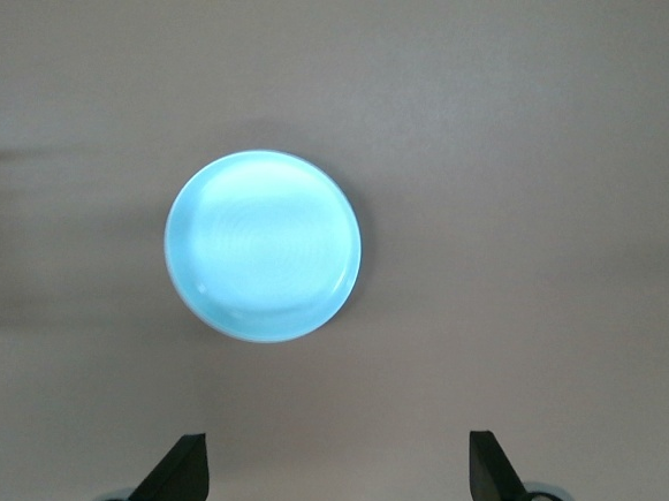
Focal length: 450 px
Q1. How wide is the pale blue plate, so I know how far to open the claw? Round it.
A1. 19 centimeters

Q2. I'd like the distance from the camera to the pale blue plate. Round it.
A2. 44 centimeters

